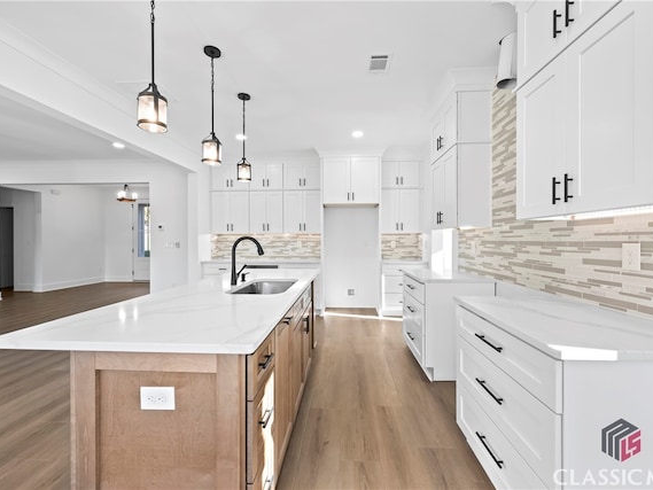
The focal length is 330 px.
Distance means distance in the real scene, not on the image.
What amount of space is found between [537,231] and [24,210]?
10481 mm

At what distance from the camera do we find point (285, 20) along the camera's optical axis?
2.34m

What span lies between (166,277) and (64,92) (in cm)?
389

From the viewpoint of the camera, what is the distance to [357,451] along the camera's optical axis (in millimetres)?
1973

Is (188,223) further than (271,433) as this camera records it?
Yes

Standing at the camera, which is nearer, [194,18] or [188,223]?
[194,18]

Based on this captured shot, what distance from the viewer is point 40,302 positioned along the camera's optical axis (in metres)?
6.61

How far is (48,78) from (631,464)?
171 inches

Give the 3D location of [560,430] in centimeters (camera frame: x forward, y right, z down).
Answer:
(108, 76, 60)

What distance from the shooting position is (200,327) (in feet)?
4.40

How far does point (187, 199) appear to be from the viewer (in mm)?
6106

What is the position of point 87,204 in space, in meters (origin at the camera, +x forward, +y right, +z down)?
(9.24, -6.57, -1.11)

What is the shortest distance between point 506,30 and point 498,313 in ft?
7.09

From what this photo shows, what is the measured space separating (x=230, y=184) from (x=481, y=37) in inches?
181

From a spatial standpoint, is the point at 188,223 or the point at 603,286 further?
the point at 188,223

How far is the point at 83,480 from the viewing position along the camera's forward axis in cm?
121

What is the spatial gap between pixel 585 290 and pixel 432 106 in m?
2.67

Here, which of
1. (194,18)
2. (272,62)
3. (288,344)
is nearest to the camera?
(288,344)

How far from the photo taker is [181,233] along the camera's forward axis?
6306 millimetres

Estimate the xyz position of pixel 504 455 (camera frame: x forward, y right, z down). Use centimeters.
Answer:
(144, 77, 91)

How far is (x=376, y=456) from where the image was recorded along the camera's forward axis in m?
1.93

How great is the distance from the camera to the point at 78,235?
8954 mm

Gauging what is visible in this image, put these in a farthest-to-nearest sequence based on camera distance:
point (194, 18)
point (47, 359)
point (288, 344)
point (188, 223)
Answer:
point (188, 223)
point (47, 359)
point (194, 18)
point (288, 344)
